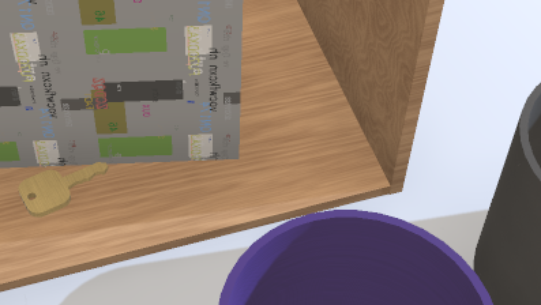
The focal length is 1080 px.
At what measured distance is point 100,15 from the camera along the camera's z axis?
42.4 centimetres

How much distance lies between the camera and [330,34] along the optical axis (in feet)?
1.746

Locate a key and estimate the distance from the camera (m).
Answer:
(55, 188), 0.489 m

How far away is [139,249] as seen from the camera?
47.6cm

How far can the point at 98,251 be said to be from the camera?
47.4 centimetres

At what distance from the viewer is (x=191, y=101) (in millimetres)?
471

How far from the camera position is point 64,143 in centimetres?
48.7

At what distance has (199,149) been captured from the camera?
1.635ft

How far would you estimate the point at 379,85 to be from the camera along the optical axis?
1.583ft
